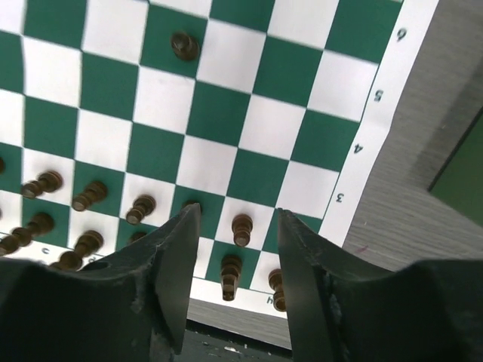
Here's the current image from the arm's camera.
Taking the dark brown pawn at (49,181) as reference, the board at (275,120) appears on the right side in the photo.
In image terms, the vertical direction the dark brown pawn must move to reach the board at (275,120) is up.
